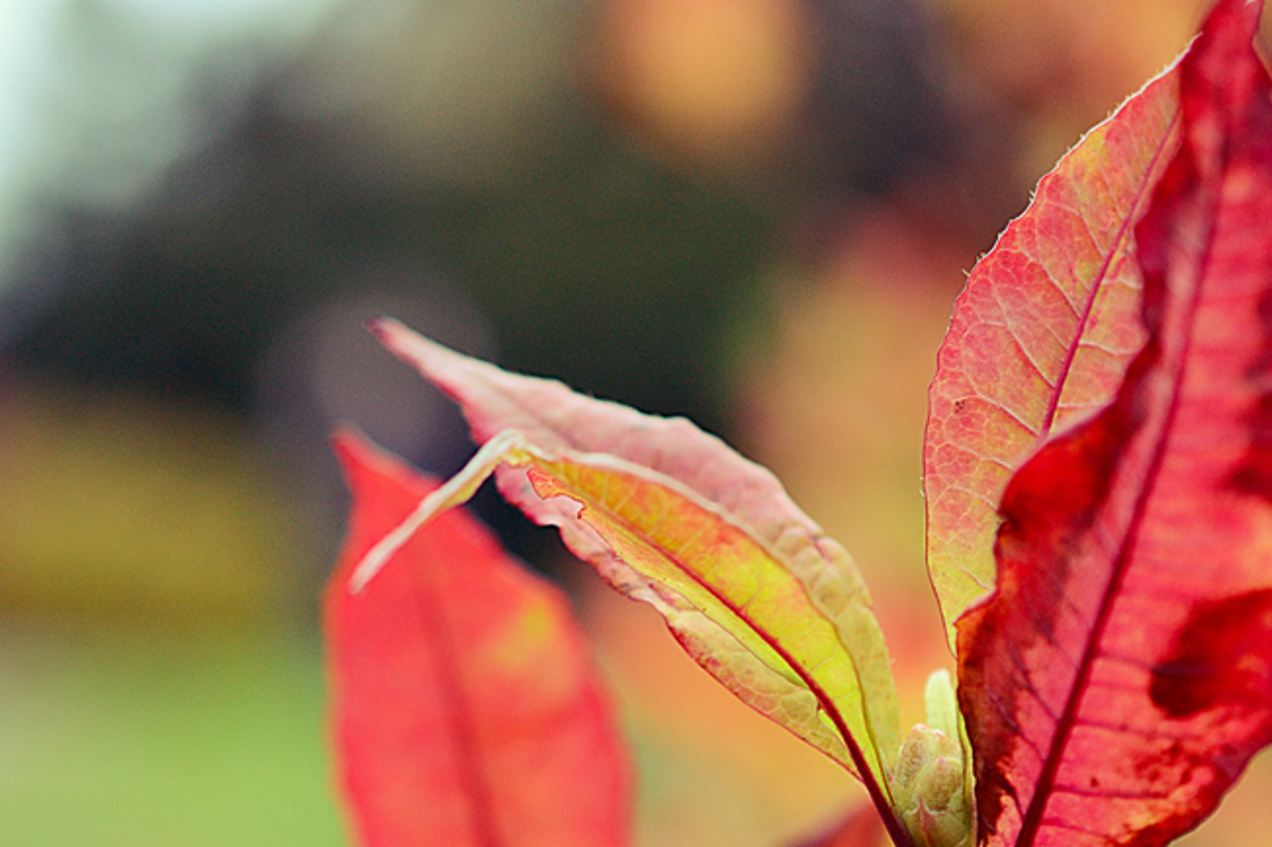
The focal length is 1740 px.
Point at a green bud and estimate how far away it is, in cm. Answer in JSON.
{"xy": [938, 783], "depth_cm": 10.3}
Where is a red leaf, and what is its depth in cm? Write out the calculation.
Location: (713, 579)
Edge pixels: (384, 321), (971, 826)
Size in pixels = sqrt((971 - 384)^2 + (826 - 321)^2) = 774 px
Real size ≈ 4.6 cm
Depth = focal length * real size / size in pixels = 1740 * 4.6 / 774 = 10.3 cm
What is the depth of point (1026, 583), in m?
0.093
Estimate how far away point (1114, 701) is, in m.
0.095
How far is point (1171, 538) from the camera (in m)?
0.090
